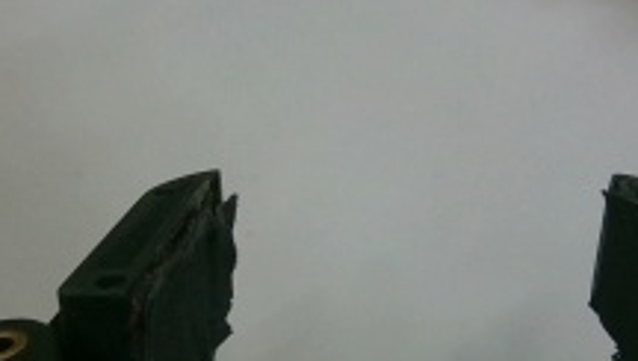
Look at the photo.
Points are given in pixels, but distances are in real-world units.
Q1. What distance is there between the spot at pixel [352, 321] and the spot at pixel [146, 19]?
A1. 201 mm

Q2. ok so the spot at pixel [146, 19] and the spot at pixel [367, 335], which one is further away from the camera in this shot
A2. the spot at pixel [146, 19]

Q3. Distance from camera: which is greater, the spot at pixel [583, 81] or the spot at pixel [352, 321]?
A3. the spot at pixel [583, 81]

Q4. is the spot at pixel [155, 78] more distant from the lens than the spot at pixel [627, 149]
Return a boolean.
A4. true

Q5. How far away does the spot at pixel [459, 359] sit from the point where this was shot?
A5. 175 mm

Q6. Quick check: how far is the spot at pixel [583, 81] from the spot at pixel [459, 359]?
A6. 141 mm

